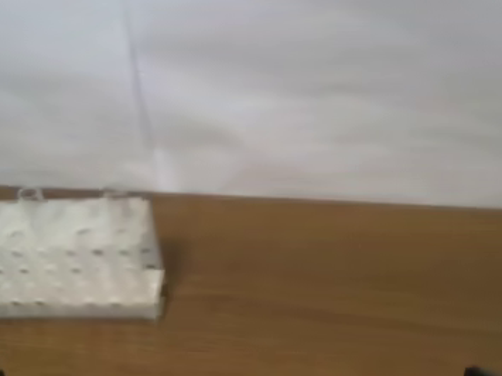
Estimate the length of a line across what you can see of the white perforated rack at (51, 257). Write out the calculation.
Actual span ≈ 10.4 cm
Edge pixels: (40, 201), (41, 315)
Span in the image = √((41 − 40)² + (315 − 201)²) = 114 px
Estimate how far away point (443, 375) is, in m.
0.359
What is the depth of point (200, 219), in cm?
53.0
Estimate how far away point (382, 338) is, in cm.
39.0
